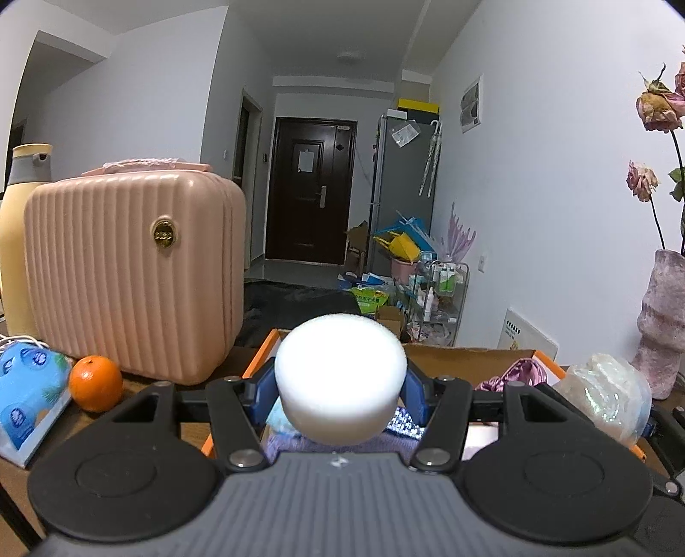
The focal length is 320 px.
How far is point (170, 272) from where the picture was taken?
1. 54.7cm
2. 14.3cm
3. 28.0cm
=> 3.
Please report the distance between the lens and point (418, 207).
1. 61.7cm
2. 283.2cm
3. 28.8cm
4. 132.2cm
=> 2.
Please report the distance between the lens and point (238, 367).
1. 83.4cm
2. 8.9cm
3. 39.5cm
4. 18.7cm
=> 3.
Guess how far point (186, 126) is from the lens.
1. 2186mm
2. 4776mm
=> 1.
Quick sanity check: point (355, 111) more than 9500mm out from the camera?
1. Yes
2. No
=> 2.
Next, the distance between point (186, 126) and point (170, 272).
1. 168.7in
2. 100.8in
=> 2.
